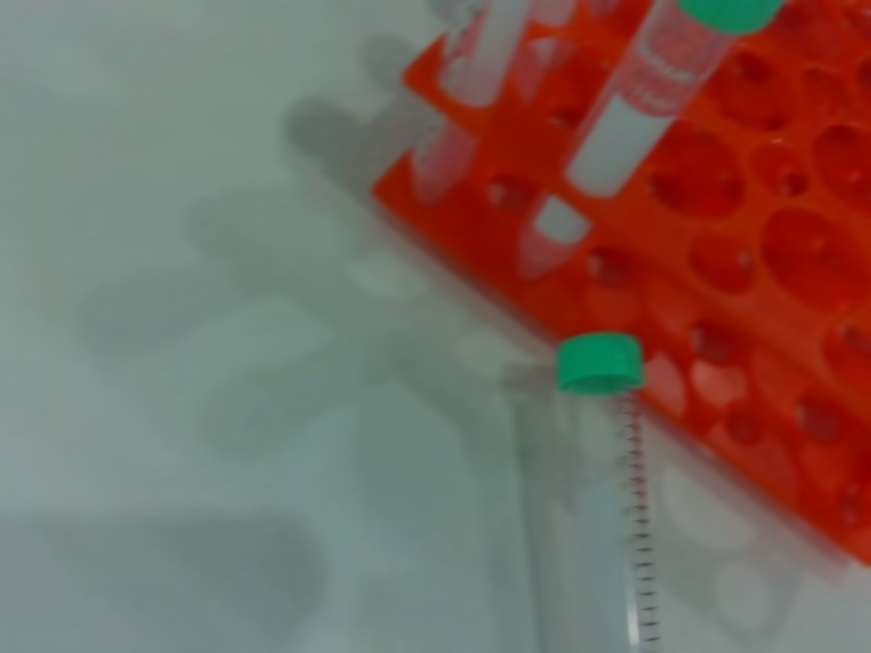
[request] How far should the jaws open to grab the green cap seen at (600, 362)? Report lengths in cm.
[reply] 2.0 centimetres
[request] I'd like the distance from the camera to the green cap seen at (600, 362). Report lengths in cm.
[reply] 19.6 centimetres
